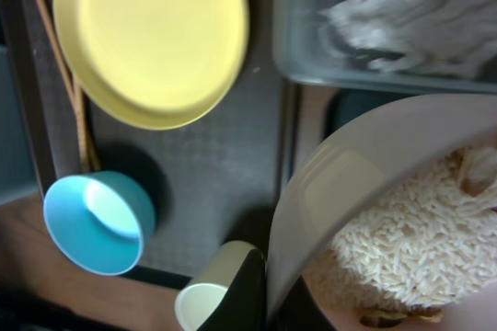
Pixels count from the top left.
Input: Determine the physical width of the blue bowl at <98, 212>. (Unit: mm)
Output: 124
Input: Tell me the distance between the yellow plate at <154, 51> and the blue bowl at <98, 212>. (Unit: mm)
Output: 212
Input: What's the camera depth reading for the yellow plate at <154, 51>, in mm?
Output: 284
